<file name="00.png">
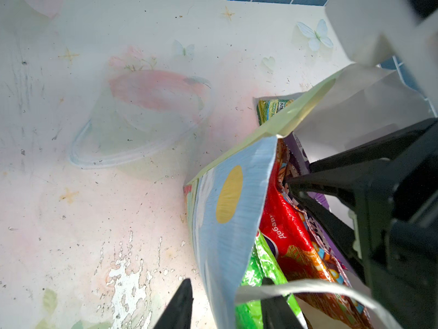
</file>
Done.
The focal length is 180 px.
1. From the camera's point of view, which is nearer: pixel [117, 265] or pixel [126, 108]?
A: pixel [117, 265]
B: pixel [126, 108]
A
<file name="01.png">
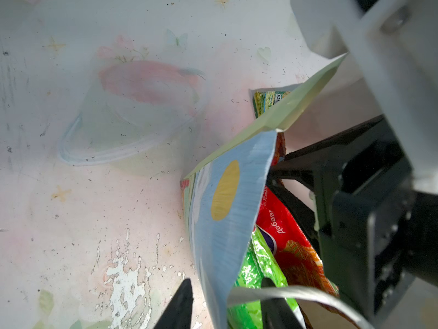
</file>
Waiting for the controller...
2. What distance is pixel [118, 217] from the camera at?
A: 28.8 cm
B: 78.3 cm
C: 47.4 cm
A
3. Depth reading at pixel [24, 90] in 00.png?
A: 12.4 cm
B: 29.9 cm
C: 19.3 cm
B
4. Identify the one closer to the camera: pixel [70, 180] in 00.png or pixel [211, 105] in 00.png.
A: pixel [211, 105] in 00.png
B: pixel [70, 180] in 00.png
B
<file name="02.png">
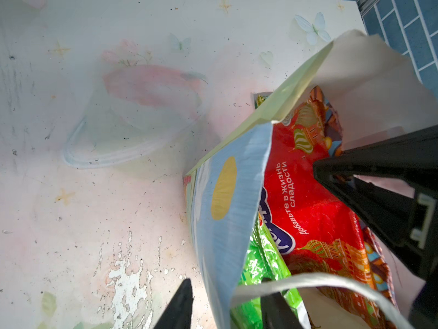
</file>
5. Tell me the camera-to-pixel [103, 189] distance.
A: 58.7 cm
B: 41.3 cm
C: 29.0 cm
C
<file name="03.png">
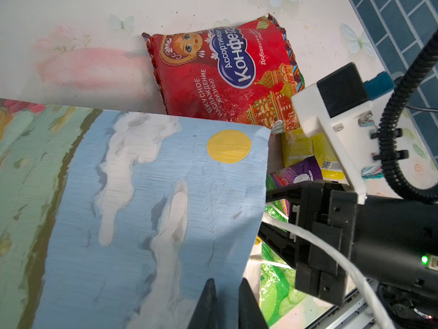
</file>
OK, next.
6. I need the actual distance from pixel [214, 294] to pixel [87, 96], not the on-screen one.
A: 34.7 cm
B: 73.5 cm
A
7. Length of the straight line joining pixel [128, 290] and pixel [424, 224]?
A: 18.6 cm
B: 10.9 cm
A
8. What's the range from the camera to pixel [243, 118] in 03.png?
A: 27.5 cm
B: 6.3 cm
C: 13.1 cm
A
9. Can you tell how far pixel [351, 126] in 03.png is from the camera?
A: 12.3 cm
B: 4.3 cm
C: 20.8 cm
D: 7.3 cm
A
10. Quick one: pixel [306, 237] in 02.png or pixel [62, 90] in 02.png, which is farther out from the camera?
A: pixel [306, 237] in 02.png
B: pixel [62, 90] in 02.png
B
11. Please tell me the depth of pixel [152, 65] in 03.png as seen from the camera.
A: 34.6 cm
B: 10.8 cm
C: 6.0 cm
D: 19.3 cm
A
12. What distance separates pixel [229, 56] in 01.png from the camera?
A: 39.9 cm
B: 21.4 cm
A
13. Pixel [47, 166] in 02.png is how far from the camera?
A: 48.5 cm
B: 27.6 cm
B
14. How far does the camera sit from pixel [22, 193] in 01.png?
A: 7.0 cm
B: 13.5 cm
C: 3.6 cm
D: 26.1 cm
D
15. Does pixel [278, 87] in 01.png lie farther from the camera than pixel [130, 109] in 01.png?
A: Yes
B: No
A
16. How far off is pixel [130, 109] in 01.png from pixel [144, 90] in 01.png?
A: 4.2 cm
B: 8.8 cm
A
